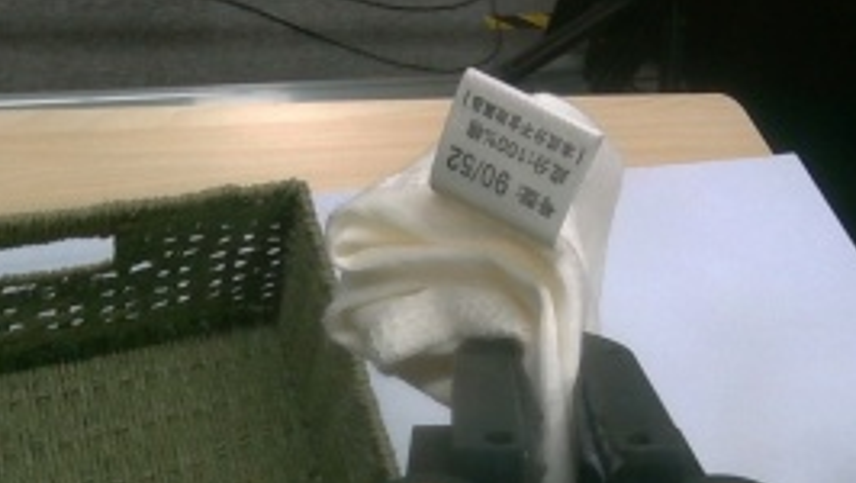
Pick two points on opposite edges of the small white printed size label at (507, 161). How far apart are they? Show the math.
Physical size ≈ 1.8 cm
Opposite edges: (483, 211), (536, 105)
Apparent size = √((536 - 483)² + (211 - 105)²) = 119 px
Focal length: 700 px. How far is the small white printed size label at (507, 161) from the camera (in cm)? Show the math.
Distance from the camera = focal length · physical size / apparent size = 700 · 1.8 / 119 = 10.6 cm
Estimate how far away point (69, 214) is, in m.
0.296
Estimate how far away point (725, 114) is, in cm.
74.1
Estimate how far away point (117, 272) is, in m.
0.341
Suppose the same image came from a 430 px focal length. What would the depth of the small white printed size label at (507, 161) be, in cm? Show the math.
Distance from the camera = focal length · physical size / apparent size = 430 · 1.8 / 119 = 6.5 cm
